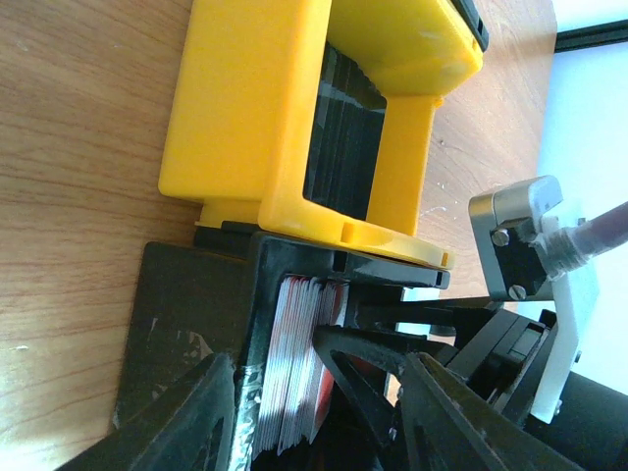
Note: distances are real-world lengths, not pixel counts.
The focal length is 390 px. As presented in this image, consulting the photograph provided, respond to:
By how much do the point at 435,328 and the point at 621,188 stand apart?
0.733 metres

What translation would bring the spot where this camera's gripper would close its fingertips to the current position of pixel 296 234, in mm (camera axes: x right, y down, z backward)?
(-6, -36, -23)

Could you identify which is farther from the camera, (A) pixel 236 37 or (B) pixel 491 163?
(B) pixel 491 163

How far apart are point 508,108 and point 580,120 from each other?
13.16 inches

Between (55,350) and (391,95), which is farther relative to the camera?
(391,95)

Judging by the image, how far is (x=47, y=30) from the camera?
121 mm

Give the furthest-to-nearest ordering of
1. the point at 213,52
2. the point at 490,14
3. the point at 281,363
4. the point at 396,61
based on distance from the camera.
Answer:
the point at 490,14 → the point at 396,61 → the point at 281,363 → the point at 213,52

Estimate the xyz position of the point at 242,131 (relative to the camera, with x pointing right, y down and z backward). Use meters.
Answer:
(-0.022, -0.034, -0.124)

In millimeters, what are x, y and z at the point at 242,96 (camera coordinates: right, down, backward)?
(-22, -46, -126)

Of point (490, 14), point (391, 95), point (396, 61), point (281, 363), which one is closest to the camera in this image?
point (281, 363)

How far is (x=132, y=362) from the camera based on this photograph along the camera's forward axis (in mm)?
148

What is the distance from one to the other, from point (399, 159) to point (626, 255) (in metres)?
0.688

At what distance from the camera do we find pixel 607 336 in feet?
2.297

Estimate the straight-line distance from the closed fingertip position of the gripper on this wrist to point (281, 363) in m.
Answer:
0.083

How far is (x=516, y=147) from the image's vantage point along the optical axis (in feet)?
2.009

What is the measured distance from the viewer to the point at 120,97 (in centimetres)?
14.0

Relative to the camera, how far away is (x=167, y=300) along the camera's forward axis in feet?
0.454

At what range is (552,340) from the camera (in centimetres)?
15.8

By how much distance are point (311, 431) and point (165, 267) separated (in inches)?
4.99

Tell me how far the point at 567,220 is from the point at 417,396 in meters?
0.092

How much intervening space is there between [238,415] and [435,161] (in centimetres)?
31.9

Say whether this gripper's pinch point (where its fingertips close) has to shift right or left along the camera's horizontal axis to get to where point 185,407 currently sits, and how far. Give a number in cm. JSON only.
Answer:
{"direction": "left", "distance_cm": 2.4}

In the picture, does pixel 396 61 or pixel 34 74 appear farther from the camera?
pixel 396 61

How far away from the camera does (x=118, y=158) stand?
0.142 m

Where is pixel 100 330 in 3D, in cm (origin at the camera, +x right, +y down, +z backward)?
(-8.0, 3.5, -14.4)

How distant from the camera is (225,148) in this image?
0.129 metres

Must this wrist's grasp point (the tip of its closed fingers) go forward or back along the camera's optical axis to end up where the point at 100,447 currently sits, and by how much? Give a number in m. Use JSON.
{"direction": "back", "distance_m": 0.040}
